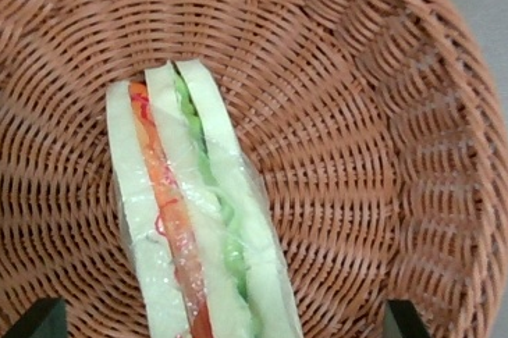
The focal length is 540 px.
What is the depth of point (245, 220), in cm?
19.5
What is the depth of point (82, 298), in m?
0.27
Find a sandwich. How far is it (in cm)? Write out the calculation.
Pixel: (199, 231)
Endpoints: (136, 272), (275, 237)
Apparent size = √((275 - 136)² + (272 - 237)²) = 143 px
True size ≈ 5.0 cm
Distance = focal length × true size / apparent size = 540 × 5.0 / 143 = 18.9 cm
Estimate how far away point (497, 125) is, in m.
0.22
